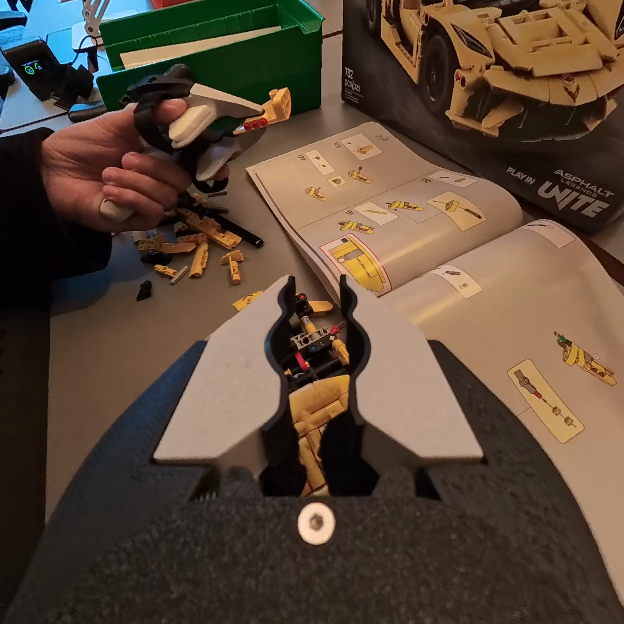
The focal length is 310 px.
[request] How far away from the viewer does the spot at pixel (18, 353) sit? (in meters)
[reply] It's 0.267m away.
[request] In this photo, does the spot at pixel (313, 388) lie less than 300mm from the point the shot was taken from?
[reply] Yep
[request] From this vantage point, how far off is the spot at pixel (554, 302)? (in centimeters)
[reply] About 22.7cm from the camera.
